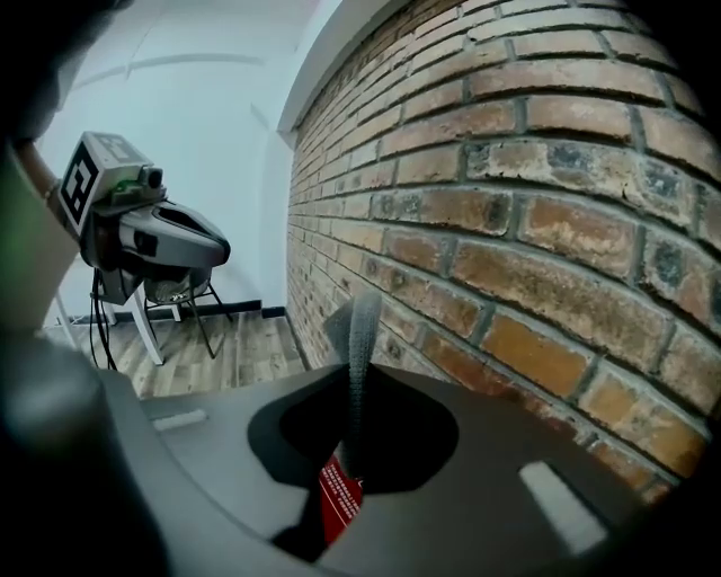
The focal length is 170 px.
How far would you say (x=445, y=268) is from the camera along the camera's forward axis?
0.198m

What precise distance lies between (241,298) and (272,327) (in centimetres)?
39.6

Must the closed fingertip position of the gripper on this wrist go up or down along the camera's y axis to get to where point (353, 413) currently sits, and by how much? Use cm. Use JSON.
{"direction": "down", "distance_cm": 3.2}

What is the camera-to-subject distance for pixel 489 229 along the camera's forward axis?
149mm

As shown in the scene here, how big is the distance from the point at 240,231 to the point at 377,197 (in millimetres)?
1247

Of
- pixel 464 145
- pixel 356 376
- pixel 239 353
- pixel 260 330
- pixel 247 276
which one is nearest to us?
pixel 356 376

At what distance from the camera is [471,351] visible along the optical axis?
0.172m

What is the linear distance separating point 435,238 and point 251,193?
133.1cm

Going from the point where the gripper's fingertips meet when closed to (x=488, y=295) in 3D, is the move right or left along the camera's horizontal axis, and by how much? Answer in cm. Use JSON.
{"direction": "right", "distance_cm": 14.3}

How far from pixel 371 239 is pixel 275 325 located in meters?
1.231

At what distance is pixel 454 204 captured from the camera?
0.179m

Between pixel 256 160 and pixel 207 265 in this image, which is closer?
pixel 207 265

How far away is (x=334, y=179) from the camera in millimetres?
452

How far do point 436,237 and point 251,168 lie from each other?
4.497 ft

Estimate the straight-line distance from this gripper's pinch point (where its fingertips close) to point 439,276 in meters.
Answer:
0.160

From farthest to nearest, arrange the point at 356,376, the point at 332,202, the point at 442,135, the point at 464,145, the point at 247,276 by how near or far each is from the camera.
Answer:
the point at 247,276, the point at 332,202, the point at 442,135, the point at 464,145, the point at 356,376

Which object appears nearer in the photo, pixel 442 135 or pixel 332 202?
pixel 442 135

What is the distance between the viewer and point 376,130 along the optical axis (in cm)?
27.8

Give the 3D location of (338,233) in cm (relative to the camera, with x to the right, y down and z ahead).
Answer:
(-5.9, -13.2, 44.1)

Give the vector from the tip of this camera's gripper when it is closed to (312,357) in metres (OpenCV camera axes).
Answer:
(-0.232, 0.319, 0.680)

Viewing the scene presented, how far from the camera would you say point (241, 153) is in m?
0.880

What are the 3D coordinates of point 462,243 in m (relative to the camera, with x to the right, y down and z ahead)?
(0.118, -0.045, 0.177)

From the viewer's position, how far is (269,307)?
4.356 feet

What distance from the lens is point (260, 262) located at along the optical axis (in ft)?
3.901

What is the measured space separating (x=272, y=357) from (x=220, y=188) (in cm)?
123.5

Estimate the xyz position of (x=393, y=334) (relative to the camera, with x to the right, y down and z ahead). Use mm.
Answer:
(58, 89, 287)

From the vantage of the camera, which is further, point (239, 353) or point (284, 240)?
point (284, 240)
